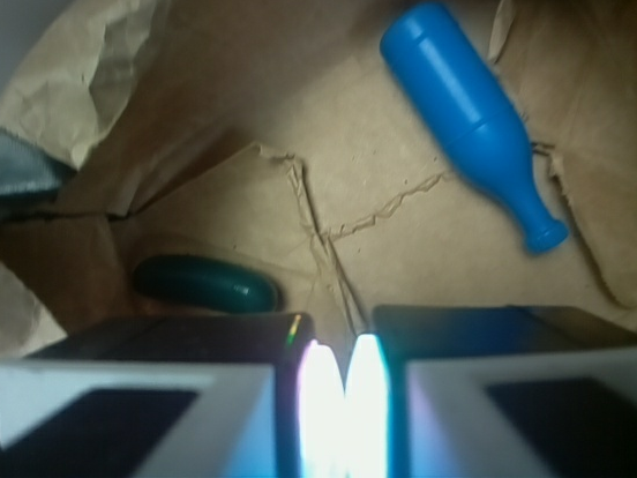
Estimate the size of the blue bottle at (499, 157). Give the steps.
Real size ≈ 11.1 cm
Endpoints: (403, 16), (558, 245)
Apparent size = √((558 − 403)² + (245 − 16)²) = 277 px
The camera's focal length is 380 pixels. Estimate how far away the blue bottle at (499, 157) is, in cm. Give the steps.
Depth = focal length × real size ÷ apparent size = 380 × 11.1 ÷ 277 = 15.2 cm
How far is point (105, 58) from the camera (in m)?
0.10
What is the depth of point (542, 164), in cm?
16.1
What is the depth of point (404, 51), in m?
0.15
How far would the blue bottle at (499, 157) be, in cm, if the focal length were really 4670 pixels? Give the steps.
Depth = focal length × real size ÷ apparent size = 4670 × 11.1 ÷ 277 = 187.1 cm
